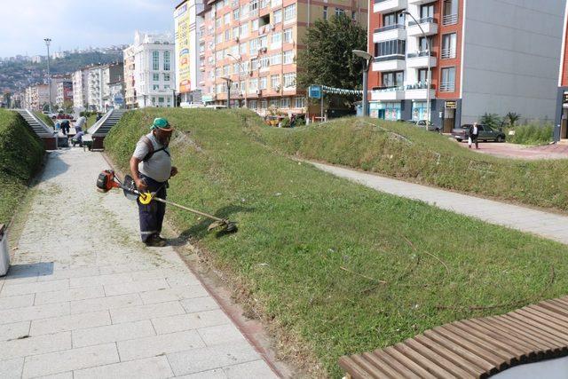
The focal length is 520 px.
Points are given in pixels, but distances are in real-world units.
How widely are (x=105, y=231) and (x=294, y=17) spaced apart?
180ft

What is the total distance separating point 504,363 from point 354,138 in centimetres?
1417

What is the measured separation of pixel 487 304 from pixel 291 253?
82.5 inches

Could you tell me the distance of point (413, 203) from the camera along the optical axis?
8734 millimetres

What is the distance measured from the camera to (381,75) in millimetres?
50344

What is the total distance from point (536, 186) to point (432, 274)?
6994mm

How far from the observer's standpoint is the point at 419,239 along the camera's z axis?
6.33m

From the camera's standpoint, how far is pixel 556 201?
1052 cm

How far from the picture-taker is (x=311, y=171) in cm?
1145

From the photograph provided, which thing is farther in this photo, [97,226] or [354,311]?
[97,226]

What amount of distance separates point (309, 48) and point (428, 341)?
5169 cm

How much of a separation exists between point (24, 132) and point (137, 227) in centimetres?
966

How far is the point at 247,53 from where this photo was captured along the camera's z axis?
71188 mm

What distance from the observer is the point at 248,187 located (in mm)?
9023

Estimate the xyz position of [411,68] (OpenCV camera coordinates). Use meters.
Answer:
(11.44, -10.84, 46.72)

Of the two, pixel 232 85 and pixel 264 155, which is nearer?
pixel 264 155

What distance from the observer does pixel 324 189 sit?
9242 millimetres

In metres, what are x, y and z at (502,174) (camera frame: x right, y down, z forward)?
(4.93, -0.34, 11.72)

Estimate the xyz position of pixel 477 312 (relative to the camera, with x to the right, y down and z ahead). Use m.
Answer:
(1.65, 1.05, 4.44)

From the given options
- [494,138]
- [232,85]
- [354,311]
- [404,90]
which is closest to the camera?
[354,311]

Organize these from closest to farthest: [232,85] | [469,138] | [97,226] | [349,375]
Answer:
[349,375] → [97,226] → [469,138] → [232,85]

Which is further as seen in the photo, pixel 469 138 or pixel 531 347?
pixel 469 138

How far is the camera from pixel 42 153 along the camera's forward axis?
1766cm
